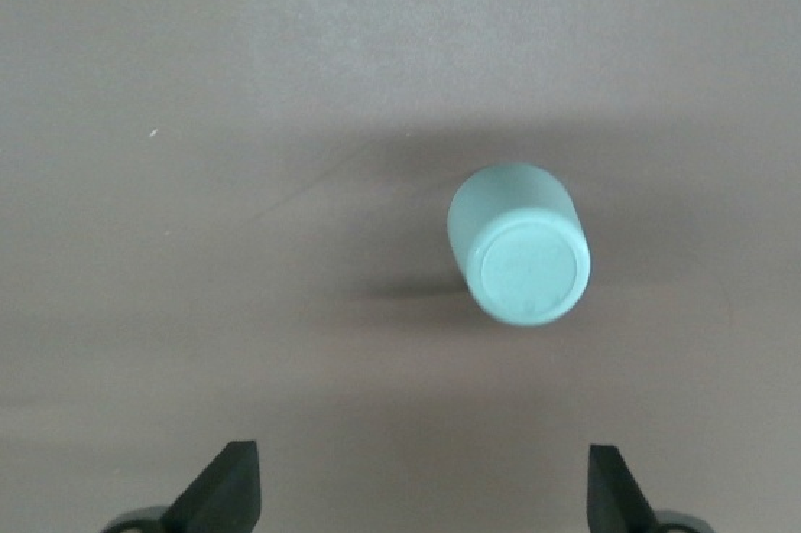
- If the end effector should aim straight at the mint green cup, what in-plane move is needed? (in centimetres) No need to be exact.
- right by 3 centimetres, then up by 5 centimetres
